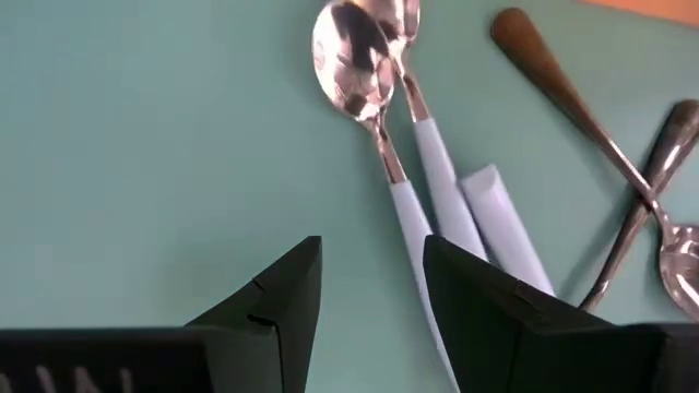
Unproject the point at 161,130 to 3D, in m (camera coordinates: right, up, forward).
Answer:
(-0.073, 0.025, 0.139)

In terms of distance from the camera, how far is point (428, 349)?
15.0cm

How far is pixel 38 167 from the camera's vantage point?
135mm

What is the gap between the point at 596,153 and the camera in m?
0.15

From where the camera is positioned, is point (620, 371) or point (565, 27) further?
point (565, 27)

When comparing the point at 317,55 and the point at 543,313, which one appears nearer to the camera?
the point at 543,313

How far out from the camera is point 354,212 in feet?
0.48

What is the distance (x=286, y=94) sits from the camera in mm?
143

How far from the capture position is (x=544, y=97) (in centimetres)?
15.2

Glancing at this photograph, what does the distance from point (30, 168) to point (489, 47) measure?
190 millimetres

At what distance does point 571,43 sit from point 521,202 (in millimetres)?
73

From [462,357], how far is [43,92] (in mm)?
171

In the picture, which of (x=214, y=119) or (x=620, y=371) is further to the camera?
(x=214, y=119)

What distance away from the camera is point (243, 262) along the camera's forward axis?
0.14 meters

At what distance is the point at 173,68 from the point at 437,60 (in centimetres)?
10.6

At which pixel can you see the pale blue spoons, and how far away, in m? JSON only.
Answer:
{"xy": [409, 211], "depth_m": 0.143}

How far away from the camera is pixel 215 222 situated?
142 millimetres

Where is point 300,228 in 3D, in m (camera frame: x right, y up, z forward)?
(-0.019, -0.014, 0.145)
